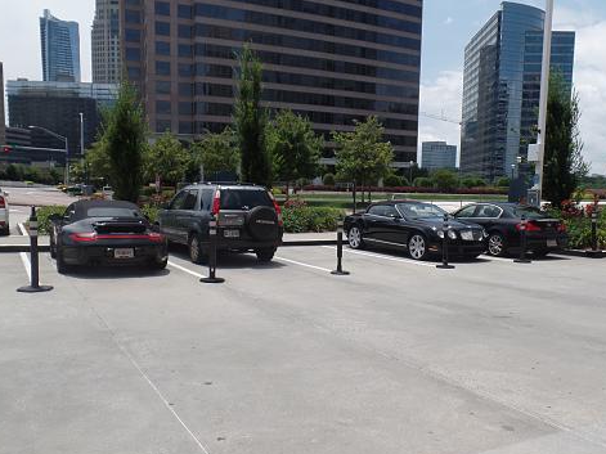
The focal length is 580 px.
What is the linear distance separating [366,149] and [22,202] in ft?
77.4

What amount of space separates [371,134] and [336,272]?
26.7 metres

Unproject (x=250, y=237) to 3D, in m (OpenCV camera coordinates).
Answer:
(-1.14, 0.23, 12.80)

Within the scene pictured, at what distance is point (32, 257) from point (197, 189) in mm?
4520

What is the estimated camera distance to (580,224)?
17223 mm

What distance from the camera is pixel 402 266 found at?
13327 mm

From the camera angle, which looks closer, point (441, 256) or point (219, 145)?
point (441, 256)

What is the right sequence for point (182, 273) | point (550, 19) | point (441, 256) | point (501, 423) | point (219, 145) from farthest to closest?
point (219, 145), point (550, 19), point (441, 256), point (182, 273), point (501, 423)

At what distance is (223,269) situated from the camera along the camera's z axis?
41.1 ft

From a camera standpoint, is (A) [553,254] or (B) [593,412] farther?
(A) [553,254]

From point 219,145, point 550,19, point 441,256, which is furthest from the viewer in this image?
point 219,145

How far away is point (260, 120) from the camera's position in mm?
22685

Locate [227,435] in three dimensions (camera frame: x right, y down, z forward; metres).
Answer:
(-0.55, 1.50, 4.20)

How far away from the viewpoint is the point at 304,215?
2072 centimetres

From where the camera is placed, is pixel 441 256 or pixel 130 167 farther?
pixel 130 167

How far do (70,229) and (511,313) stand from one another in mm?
8025

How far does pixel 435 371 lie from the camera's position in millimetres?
5691

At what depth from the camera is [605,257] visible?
15845 millimetres

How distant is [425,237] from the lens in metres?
14.2

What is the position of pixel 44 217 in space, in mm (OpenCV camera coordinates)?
(-7985, -270, 18572)

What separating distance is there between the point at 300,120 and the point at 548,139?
22561 mm

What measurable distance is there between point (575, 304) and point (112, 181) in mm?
16939

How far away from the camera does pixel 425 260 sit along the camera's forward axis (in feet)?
47.6
